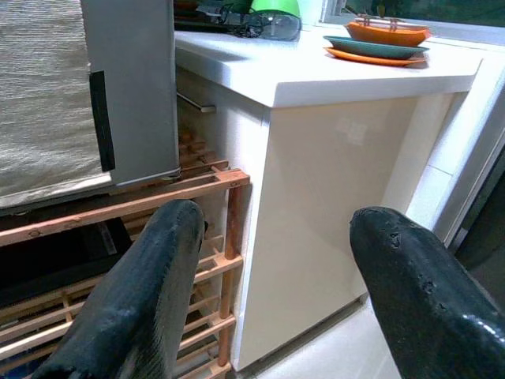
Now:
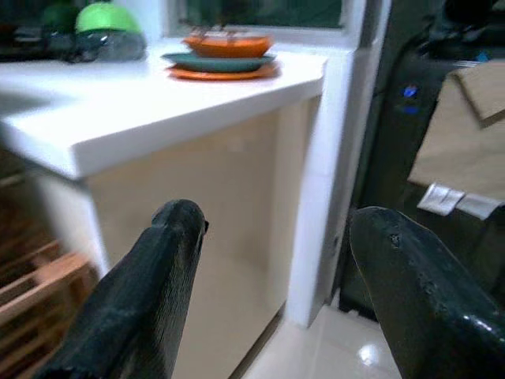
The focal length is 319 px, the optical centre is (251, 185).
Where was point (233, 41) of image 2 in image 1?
[395, 28]
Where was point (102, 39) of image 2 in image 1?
[269, 19]
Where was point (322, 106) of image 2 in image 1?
[466, 102]
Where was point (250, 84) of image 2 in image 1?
[399, 69]
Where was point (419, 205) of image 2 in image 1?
out of view
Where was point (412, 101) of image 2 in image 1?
out of view
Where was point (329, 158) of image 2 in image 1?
[459, 156]
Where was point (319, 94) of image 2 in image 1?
[466, 90]
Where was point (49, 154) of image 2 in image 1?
[254, 87]
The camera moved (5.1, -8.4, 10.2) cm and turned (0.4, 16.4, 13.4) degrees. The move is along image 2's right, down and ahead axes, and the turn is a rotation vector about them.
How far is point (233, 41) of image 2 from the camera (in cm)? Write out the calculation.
In image 1: (395, 28)
Lens distortion: small
Corrected for the turn = (395, 28) rotated by (-0.4, -16.4, -13.4) degrees = (260, 24)
Disparity in x = 260 − 233 = 27 px
Pixels from centre = 260 − 251 = 9 px
Depth = (focal length × move right − pixels from centre × move ahead) ÷ disparity = (319 × 5.1 − 9 × 10.2) ÷ 27 = (1626.9 − 91.8) ÷ 27 = 1535.1 ÷ 27 = 56.9 cm
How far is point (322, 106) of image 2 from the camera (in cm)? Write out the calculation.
In image 1: (466, 102)
Lens distortion: small
Corrected for the turn = (466, 102) rotated by (-0.4, -16.4, -13.4) degrees = (332, 83)
Disparity in y = 83 − 106 = -23 px
Pixels from centre = 83 − 185 = -102 px
Depth = (focal length × move down − pixels from centre × move ahead) ÷ disparity = (319 × (-8.4) − (-102) × 10.2) ÷ (-23) = (-2679.6 − (-1040.4)) ÷ (-23) = -1639.2 ÷ (-23) = 71.3 cm
